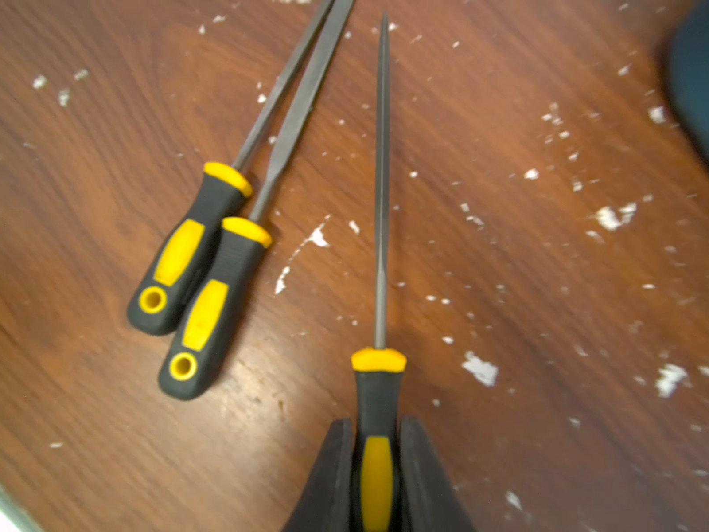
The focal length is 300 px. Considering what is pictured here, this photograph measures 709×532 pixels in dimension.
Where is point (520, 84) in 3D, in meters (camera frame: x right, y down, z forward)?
(0.083, -0.084, 0.148)

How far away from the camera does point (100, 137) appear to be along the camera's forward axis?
0.420 feet

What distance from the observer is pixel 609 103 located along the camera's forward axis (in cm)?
14.9

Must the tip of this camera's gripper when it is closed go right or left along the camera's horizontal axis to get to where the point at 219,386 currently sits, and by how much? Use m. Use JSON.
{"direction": "left", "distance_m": 0.058}

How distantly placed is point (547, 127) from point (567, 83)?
27 mm

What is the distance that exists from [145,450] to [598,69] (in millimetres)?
260

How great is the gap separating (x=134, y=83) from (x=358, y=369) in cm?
15.0

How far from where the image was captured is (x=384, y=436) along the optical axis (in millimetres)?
82

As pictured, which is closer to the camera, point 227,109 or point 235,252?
point 235,252

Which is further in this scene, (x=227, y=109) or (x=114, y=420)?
(x=227, y=109)

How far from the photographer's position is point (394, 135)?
0.452ft

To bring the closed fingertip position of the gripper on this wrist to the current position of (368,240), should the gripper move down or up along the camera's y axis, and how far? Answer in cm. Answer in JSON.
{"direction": "up", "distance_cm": 6.1}

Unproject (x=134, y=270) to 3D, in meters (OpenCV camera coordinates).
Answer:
(-0.088, 0.002, 0.120)

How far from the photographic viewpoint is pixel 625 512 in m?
0.118

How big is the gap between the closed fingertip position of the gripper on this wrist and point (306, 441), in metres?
0.033

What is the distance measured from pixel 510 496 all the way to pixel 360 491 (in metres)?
0.088

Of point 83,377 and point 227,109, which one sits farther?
point 227,109

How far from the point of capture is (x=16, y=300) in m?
0.116

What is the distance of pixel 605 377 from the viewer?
126 mm

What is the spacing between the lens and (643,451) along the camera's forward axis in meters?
0.123

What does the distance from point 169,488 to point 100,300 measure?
71 mm

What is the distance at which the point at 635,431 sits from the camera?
12.3 centimetres

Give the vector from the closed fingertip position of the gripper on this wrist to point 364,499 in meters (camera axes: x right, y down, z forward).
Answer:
(-0.004, -0.005, -0.031)

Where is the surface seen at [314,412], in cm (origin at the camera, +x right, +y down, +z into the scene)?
(-1.5, 5.3, 11.5)

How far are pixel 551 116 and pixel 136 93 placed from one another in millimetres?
193
